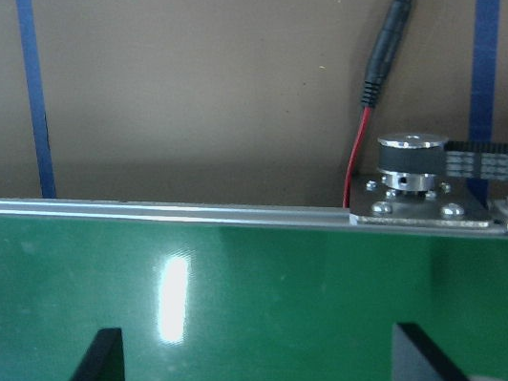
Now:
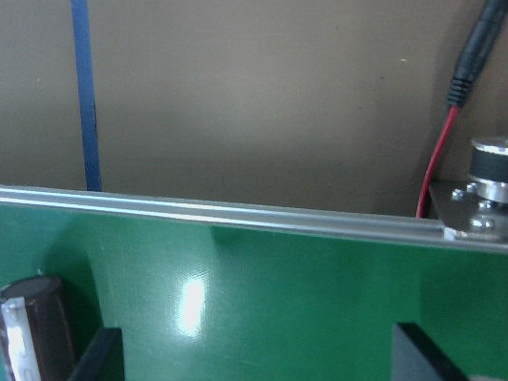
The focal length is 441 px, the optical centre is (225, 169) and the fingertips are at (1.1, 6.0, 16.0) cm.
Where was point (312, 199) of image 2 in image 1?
[251, 196]
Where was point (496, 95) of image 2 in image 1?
[403, 95]
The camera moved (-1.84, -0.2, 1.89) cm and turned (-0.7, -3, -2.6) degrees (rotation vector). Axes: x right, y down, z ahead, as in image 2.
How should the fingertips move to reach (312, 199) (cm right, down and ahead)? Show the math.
Same point in image 1: (251, 196)
Lens distortion: small
With the camera's turn undone = (251, 196) rotated by (0.7, 3, 2.6) degrees = (273, 192)
Shift in x = 273 - 312 = -39 px
Pixels from centre = 273 - 225 = 48 px
Depth = (focal length * move right - pixels from centre * move ahead) / shift = (441 * (-1.84) - 48 * 1.89) / (-39) = (-811.44 - 90.72) / (-39) = -902.16 / (-39) = 23.1 cm
Right of the camera = (x - centre x) * depth / focal length = (312 - 225) * 23.1 / 441 = 4.6 cm
Down from the camera = (y - centre y) * depth / focal length = (199 - 169) * 23.1 / 441 = 1.6 cm
Offset = (right, down, depth) - fingertips = (4.6, 1.6, 23.1) - (1.1, 6.0, 16.0) = (3.5, -4.4, 7.1) cm
Between the fingers? no
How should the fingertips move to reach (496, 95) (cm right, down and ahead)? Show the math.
Same point in image 1: (403, 95)
Lens distortion: small
With the camera's turn undone = (403, 95) rotated by (0.7, 3, 2.6) degrees = (434, 97)
Shift in x = 434 - 496 = -62 px
Pixels from centre = 434 - 225 = 209 px
Depth = (focal length * move right - pixels from centre * move ahead) / shift = (441 * (-1.84) - 209 * 1.89) / (-62) = (-811.44 - 395.01) / (-62) = -1206.45 / (-62) = 19.5 cm
Right of the camera = (x - centre x) * depth / focal length = (496 - 225) * 19.5 / 441 = 12.0 cm
Down from the camera = (y - centre y) * depth / focal length = (95 - 169) * 19.5 / 441 = -3.3 cm
Offset = (right, down, depth) - fingertips = (12.0, -3.3, 19.5) - (1.1, 6.0, 16.0) = (10.9, -9.3, 3.5) cm
Between the fingers? no
